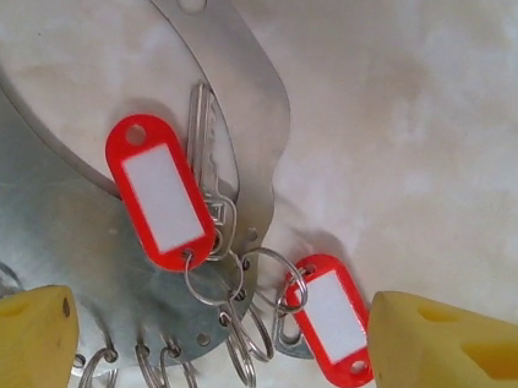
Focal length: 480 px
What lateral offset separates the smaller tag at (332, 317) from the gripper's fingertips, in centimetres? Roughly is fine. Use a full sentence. In the left-right direction, the smaller tag at (332, 317) is displaced from the claw by 3cm right.
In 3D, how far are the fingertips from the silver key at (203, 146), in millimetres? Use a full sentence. The straight-line distance between the gripper tips and the silver key at (203, 146) is 65mm.
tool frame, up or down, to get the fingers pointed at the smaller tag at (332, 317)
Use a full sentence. In the gripper's frame, the vertical direction toward the smaller tag at (332, 317) is down.
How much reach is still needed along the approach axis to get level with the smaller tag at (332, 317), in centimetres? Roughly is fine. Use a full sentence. The along-axis distance from the fingertips to the smaller tag at (332, 317) works out to 4cm.
